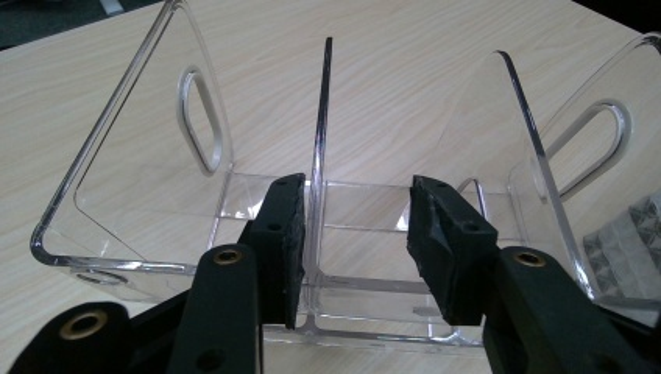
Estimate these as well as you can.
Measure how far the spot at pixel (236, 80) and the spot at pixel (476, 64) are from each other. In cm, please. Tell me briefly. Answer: Just about 26.3 cm.
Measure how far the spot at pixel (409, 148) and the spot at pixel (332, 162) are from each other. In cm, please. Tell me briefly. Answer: Just about 7.1 cm.
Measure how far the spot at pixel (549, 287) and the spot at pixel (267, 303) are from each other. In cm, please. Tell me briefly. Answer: Just about 5.7 cm.
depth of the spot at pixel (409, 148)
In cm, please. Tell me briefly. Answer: It's roughly 30.5 cm from the lens.
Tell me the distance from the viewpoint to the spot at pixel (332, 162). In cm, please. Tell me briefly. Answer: Estimated at 29.3 cm.
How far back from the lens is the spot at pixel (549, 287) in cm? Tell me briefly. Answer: Estimated at 6.2 cm.
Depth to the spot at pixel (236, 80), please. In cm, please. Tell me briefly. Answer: The spot at pixel (236, 80) sits about 34.7 cm away.
